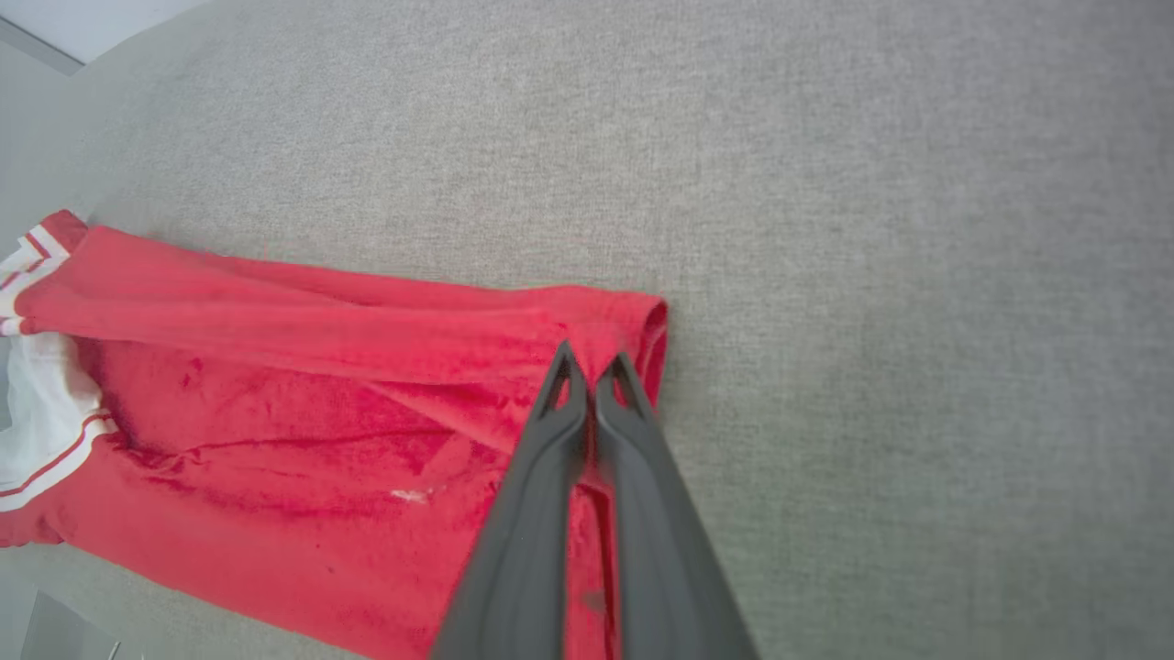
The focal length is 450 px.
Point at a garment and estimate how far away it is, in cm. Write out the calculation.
Location: (271, 409)
Edge pixels: (287, 627), (337, 272)
Span in pixels = √((337 − 287)² + (627 − 272)²) = 359 px
Real span ≈ 15.3 cm
Distance from the camera = focal length × real span ÷ span in pixels = 450 × 15.3 ÷ 359 = 19.2 cm
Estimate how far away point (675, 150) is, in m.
0.170
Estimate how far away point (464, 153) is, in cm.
20.2
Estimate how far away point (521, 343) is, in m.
0.151
